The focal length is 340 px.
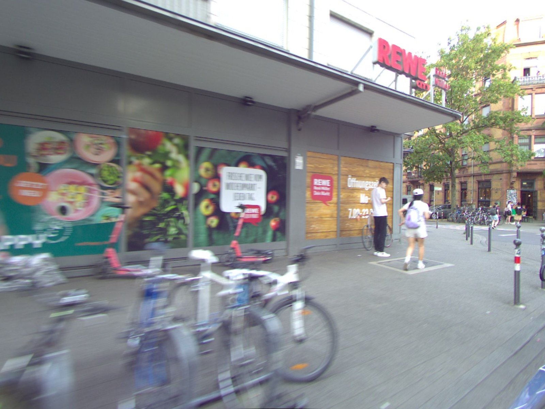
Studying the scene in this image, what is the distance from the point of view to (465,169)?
36.4 metres

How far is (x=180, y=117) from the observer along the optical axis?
655 centimetres

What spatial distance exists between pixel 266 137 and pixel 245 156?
699mm

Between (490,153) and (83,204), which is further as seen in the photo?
(490,153)

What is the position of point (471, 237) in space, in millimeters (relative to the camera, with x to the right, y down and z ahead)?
(8088, 1281, 13620)

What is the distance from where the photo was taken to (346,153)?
9126mm

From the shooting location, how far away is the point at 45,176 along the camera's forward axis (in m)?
5.36

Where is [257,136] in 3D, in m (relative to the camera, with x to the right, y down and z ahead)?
(-0.34, -1.46, 7.48)

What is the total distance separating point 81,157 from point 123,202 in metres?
0.95

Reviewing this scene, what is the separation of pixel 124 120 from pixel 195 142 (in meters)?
1.32

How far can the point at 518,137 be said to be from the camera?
29.7 meters

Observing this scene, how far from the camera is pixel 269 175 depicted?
25.3 feet

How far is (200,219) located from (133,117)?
2.18 meters

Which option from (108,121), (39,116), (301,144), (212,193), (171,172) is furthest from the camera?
(301,144)

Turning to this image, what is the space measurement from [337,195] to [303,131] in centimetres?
195

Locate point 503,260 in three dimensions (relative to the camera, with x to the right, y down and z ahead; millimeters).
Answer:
(5631, 1318, 8157)

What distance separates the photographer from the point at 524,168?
2960 cm

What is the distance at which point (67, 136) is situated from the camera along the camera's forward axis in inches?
216

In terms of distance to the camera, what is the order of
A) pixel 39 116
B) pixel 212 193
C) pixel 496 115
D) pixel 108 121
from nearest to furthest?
1. pixel 39 116
2. pixel 108 121
3. pixel 212 193
4. pixel 496 115

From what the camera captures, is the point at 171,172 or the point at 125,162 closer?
the point at 125,162

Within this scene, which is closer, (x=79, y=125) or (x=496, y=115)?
(x=79, y=125)

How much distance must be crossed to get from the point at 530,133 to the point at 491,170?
457 cm

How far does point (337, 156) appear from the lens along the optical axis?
8.96 metres
